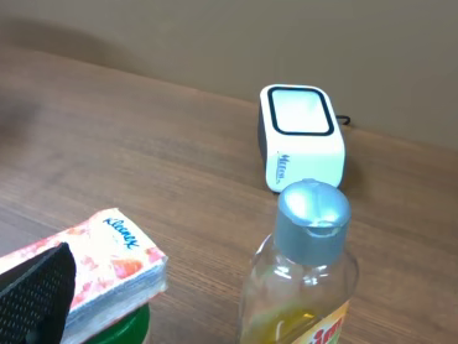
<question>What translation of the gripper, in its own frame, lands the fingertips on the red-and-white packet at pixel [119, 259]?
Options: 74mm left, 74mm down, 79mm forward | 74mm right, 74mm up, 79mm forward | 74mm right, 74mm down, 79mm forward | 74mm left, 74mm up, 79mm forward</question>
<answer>74mm left, 74mm down, 79mm forward</answer>
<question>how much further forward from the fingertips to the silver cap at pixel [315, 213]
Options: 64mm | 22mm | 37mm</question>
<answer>64mm</answer>
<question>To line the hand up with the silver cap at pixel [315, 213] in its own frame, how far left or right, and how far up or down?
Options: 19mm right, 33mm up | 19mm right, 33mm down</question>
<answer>19mm right, 33mm down</answer>
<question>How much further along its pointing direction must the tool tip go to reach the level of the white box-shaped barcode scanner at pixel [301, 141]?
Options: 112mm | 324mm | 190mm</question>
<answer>324mm</answer>
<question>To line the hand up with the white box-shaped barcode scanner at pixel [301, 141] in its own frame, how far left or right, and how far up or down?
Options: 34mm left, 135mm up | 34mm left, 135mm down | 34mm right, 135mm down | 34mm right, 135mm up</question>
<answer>34mm right, 135mm down</answer>
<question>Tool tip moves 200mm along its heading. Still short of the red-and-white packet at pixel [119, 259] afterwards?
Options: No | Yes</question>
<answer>No</answer>
